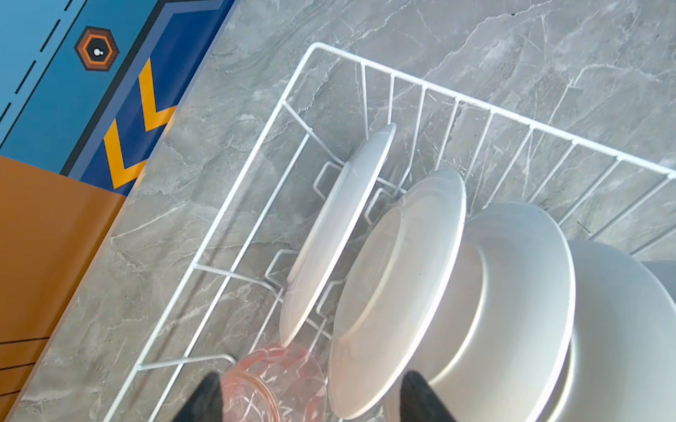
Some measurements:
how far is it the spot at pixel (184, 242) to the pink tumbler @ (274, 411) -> approximately 24 cm
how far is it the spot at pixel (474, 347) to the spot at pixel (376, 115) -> approximately 25 cm
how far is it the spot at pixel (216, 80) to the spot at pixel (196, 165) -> approximately 11 cm
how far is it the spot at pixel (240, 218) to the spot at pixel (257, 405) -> approximately 20 cm
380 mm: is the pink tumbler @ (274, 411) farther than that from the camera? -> no
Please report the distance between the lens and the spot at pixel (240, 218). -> approximately 40 cm
